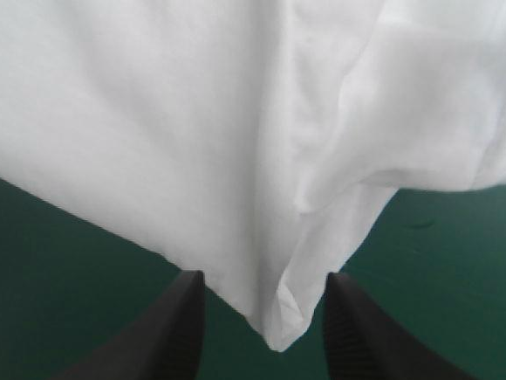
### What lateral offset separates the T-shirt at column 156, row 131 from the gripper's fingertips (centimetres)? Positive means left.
+3.7

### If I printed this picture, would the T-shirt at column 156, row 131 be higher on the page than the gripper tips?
yes

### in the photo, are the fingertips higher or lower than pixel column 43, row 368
higher

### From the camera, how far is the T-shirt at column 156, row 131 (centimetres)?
15.0

